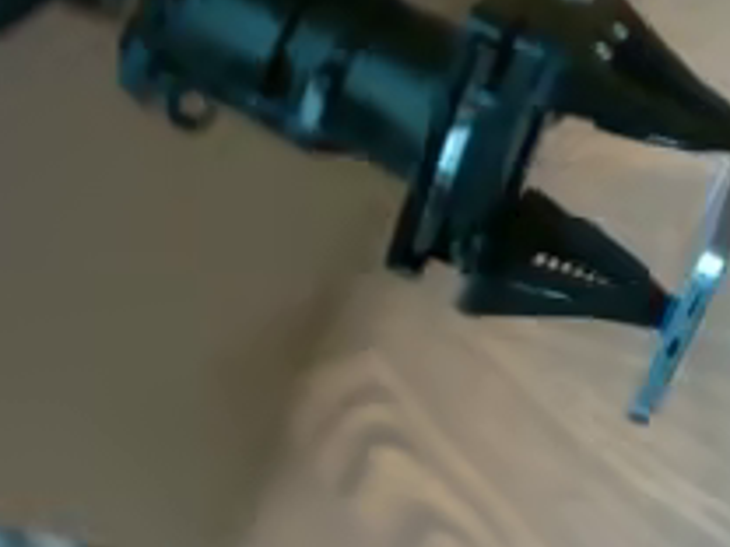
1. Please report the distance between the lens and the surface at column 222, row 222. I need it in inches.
Estimated at 37.5 inches.
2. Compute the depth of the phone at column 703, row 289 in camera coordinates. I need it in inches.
The depth is 12.4 inches.
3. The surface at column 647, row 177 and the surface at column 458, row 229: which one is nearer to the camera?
The surface at column 458, row 229 is nearer.
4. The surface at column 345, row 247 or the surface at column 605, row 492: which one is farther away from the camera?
That's the surface at column 345, row 247.
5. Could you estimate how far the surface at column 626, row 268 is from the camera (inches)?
The depth is 15.6 inches.
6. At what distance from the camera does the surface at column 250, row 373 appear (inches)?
Estimated at 38.8 inches.
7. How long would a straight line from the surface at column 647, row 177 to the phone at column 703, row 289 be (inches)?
Straight line: 11.2 inches.
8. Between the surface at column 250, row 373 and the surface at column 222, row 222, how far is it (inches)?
Estimated: 5.1 inches.
